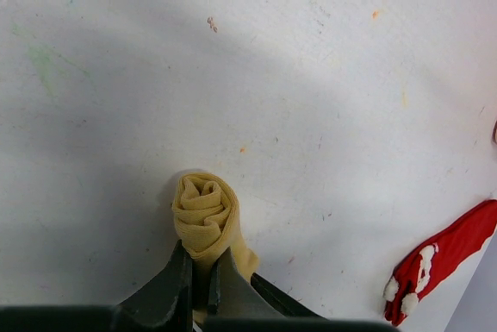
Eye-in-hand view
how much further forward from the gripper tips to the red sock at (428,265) 10.2 cm
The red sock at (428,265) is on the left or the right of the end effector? Right
